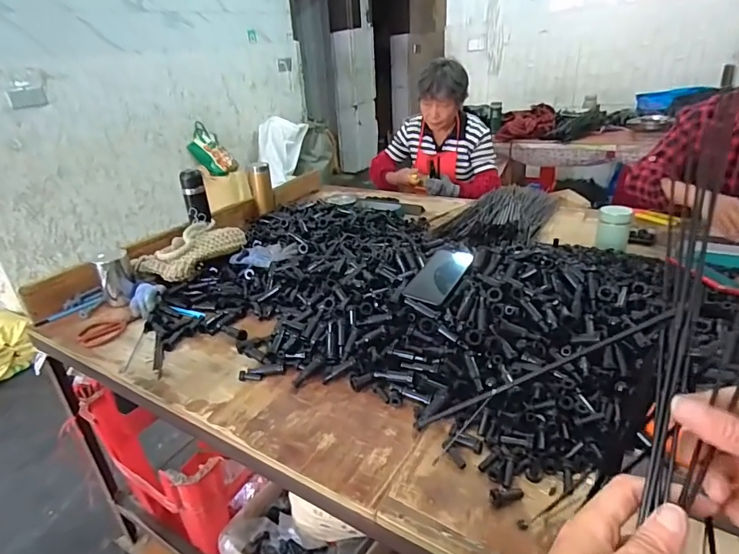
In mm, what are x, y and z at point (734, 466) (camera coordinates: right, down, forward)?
(231, 121, 307)

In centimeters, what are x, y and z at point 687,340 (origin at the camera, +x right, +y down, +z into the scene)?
(45.0, 9.0, 68.1)

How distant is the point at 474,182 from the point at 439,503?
52.53 inches

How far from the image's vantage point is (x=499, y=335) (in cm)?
71.1

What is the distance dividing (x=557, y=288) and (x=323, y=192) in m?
1.05

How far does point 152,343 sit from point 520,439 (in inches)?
26.77

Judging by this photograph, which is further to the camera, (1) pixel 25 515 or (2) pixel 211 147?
(2) pixel 211 147

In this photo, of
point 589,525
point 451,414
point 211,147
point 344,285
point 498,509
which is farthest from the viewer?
point 211,147

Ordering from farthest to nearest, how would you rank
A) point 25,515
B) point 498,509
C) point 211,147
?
point 211,147
point 25,515
point 498,509

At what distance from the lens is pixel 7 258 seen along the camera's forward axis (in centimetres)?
199.7

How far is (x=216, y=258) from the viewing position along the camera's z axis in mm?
1057

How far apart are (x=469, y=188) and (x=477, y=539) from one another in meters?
1.28

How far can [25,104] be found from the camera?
1.95 metres

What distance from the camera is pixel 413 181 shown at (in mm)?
1652

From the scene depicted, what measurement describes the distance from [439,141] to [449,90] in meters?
0.21

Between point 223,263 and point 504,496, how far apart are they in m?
0.79

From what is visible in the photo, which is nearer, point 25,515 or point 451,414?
point 451,414

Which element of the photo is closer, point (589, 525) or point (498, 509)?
point (589, 525)

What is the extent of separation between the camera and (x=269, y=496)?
3.715ft

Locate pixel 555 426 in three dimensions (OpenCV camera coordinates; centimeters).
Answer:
(23.4, 19.0, 59.2)

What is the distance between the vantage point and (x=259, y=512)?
1080 mm

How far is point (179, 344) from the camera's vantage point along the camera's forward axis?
2.759 feet

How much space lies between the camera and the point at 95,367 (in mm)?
787
